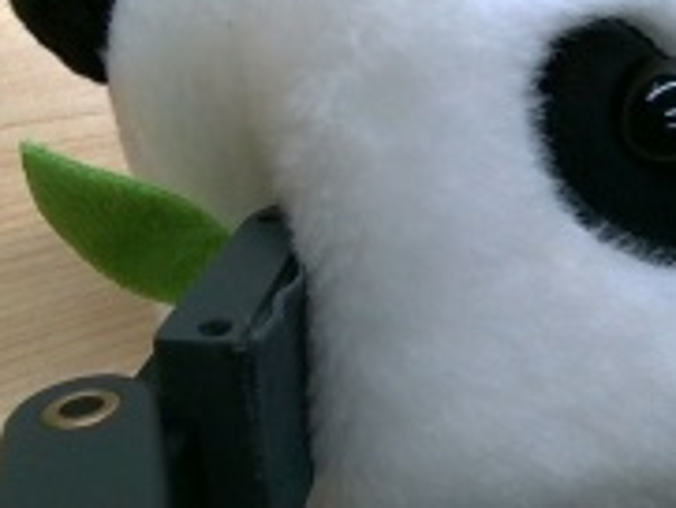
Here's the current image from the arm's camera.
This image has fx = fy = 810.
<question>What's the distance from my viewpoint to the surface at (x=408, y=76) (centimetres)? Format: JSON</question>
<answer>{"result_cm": 9.6}</answer>
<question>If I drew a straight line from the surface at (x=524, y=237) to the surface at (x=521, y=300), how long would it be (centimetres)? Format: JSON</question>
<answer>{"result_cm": 0.8}</answer>
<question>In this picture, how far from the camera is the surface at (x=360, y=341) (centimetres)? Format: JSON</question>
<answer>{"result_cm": 8.7}</answer>
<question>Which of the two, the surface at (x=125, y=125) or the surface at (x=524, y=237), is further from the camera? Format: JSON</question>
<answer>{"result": "surface at (x=125, y=125)"}</answer>
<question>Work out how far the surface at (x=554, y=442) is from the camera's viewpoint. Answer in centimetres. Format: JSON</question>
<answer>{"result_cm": 9.0}</answer>
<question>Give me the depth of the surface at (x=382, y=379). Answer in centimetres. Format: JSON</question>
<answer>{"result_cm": 8.6}</answer>
